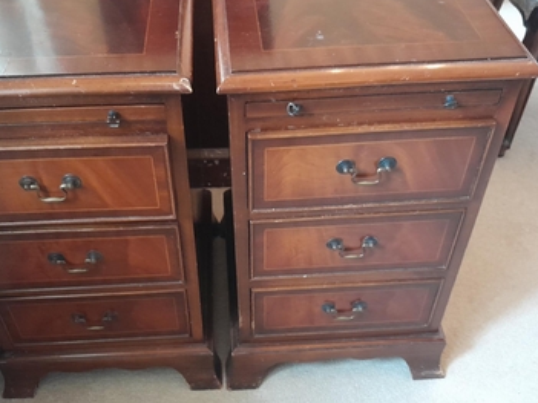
farther from lens, the wooden furniture leg near <537, 49> or the wooden drawer near <36, 123>	The wooden furniture leg.
the mahogany bedside chest near <354, 147> depth (from camera)	1.45 meters.
the brass drop handle near <379, 170> range from camera	1.48 meters.
the polished wooden top near <354, 23> distance to camera	1.43 meters.
the point at <150, 176> distance from lens	1.47 meters.
the point at <51, 40> distance from lens	1.41 meters.
the point at <374, 85> depth (from camera)	1.37 meters.
